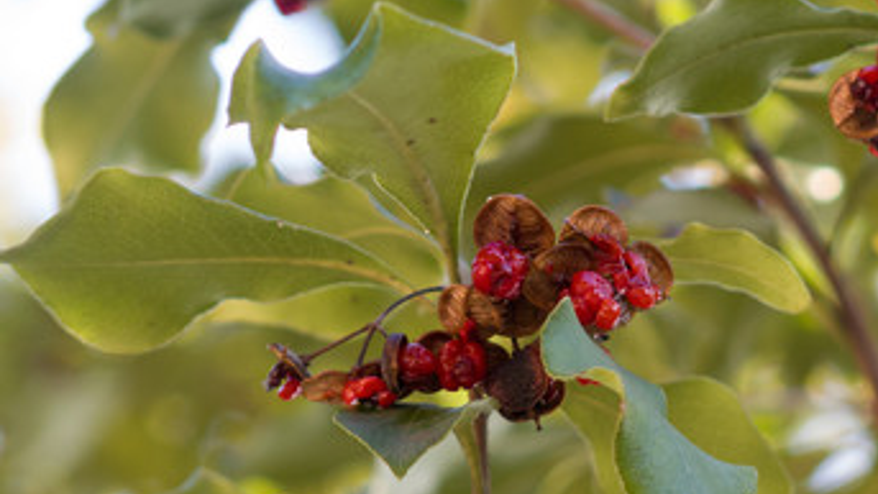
Going by actual dimensions, which is the bigger object here, the dried fruit husk seen at (x=513, y=223) or the fruit cluster seen at (x=502, y=313)?

That's the fruit cluster.

the depth at the fruit cluster seen at (x=502, y=313) in millimeters?

It's 273 millimetres away.

